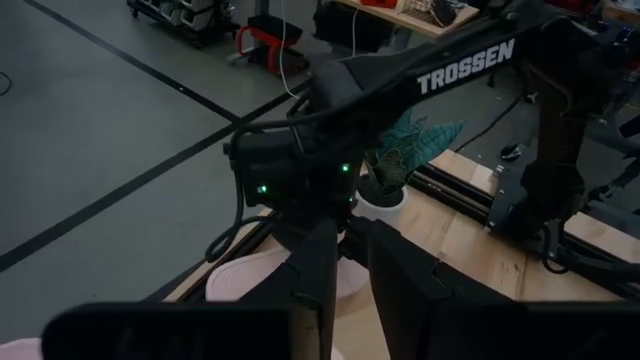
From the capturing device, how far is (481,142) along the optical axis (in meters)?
2.406

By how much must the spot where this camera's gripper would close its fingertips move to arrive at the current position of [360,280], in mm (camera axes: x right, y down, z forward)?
(48, 127, 375)

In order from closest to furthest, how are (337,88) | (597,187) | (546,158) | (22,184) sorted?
(337,88) < (546,158) < (22,184) < (597,187)

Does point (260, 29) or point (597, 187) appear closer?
point (597, 187)

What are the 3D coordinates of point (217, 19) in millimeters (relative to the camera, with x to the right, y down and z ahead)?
(-953, -1494, 2936)

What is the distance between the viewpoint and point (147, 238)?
145.3 cm

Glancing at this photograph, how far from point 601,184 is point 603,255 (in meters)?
2.090

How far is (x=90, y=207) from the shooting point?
152.3 cm

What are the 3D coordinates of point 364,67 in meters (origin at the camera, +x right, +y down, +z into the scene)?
(0.038, -0.102, 0.285)

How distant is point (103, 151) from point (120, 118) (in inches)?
12.81

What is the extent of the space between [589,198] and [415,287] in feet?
8.603

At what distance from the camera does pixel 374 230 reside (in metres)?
0.099

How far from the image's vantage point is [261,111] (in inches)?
90.65

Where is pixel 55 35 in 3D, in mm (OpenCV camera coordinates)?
(-2170, -1204, 2612)

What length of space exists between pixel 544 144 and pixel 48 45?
332.5 centimetres

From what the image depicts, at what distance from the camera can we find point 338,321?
0.445 metres

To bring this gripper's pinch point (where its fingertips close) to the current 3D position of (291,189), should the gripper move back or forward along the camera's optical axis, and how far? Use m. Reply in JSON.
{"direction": "forward", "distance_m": 0.209}

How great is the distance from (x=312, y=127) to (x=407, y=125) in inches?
9.10

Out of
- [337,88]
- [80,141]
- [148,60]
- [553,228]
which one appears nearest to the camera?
[337,88]

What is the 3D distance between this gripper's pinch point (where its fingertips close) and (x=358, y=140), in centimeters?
19.0

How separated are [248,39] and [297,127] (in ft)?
9.510

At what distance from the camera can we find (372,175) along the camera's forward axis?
482 mm

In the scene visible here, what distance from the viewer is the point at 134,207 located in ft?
5.109

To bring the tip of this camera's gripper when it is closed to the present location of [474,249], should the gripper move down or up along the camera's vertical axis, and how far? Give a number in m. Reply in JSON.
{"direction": "down", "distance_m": 0.100}

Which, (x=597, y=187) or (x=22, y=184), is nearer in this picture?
(x=22, y=184)

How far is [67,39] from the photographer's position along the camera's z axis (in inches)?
102.48

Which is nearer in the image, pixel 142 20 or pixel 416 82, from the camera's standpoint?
pixel 416 82
